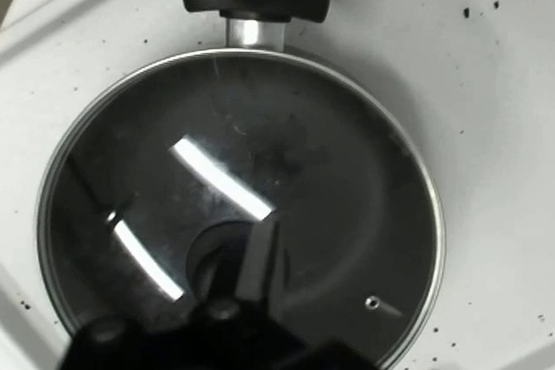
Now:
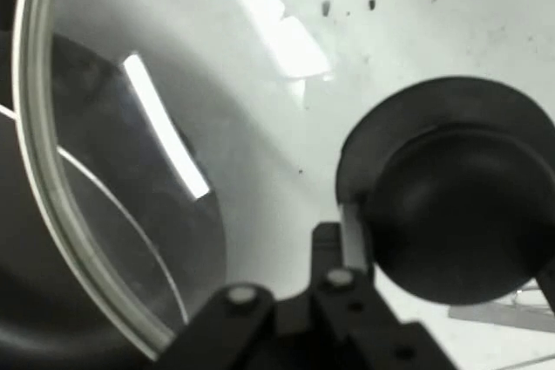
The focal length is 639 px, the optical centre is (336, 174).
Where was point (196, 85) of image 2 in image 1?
[384, 83]
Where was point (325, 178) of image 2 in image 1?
[479, 133]
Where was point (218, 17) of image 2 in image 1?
[396, 32]
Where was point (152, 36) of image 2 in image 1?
[353, 54]
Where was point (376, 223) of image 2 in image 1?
moved
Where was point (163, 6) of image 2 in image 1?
[359, 32]
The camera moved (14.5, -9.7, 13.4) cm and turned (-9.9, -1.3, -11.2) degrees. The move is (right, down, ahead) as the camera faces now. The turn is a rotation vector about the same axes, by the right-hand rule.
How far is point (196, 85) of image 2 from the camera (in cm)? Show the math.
In image 1: (384, 83)
Lens distortion: small
Without the rotation = (384, 83) rotated by (9.9, 1.3, 11.2) degrees = (429, -20)
Parallax in x = 429 - 196 = 233 px
Pixels from centre = 429 - 336 = 93 px
Depth = (focal length × move right - pixels from centre × move ahead) / parallax = (639 × 14.5 - 93 × 13.4) / 233 = (9265.5 - 1246.2) / 233 = 8019.3 / 233 = 34.4 cm
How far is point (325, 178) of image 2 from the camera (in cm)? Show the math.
In image 1: (479, 133)
Lens distortion: small
Without the rotation = (479, 133) rotated by (9.9, 1.3, 11.2) degrees = (514, 51)
Parallax in x = 514 - 325 = 189 px
Pixels from centre = 514 - 336 = 178 px
Depth = (focal length × move right - pixels from centre × move ahead) / parallax = (639 × 14.5 - 178 × 13.4) / 189 = (9265.5 - 2385.2) / 189 = 6880.3 / 189 = 36.4 cm
